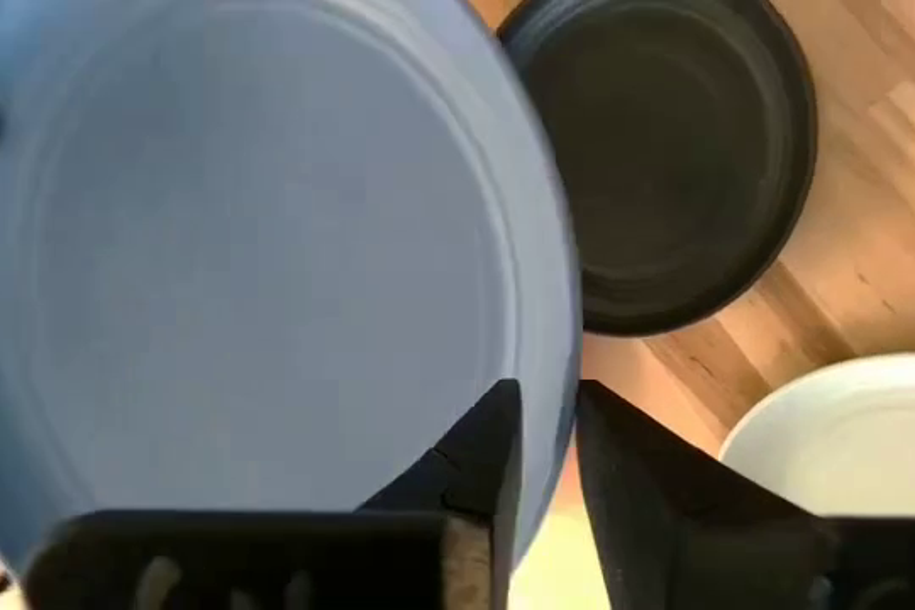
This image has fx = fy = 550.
**What's the left-right and up-down distance between where the gripper is pointing and the black plate at pixel [668, 83]?**
It needs 7.5 cm right and 6.9 cm up.

**How far apart are the jaw tips and the light blue plate at pixel [270, 270]?**
About 9.3 cm.

**How far must I push the gripper forward so the fingertips line up with the black plate at pixel [668, 83]?**
21.5 cm from the fingertips.

